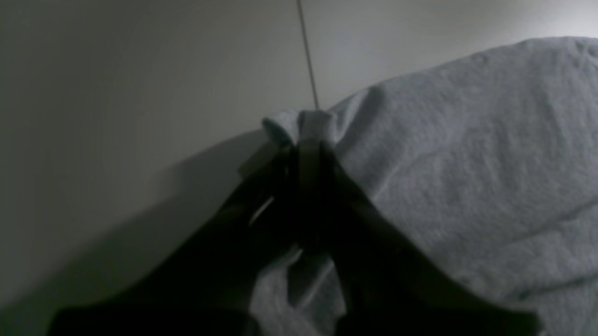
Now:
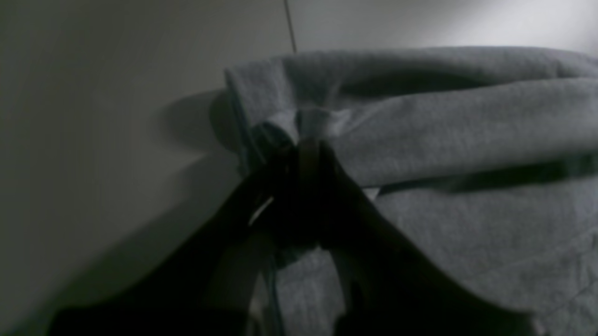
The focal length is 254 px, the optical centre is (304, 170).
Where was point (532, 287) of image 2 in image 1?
out of view
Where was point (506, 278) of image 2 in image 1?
out of view
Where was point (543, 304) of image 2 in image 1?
out of view
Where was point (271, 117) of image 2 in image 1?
moved
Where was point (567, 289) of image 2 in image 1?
out of view
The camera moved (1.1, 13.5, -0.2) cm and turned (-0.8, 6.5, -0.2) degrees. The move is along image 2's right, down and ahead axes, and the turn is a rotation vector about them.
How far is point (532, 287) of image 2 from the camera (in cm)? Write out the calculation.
Match in image 1: out of view, so can't triangulate
Estimated depth ≈ 14.7 cm
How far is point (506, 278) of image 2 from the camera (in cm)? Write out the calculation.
Match in image 1: out of view, so can't triangulate
Estimated depth ≈ 14.3 cm
